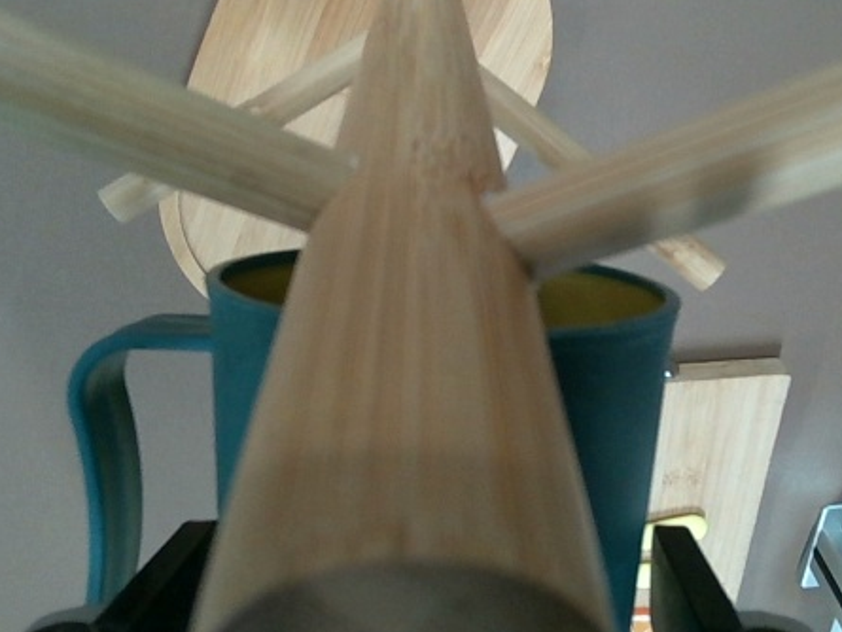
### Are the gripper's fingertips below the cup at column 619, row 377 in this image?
yes

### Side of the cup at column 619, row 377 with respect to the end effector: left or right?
right

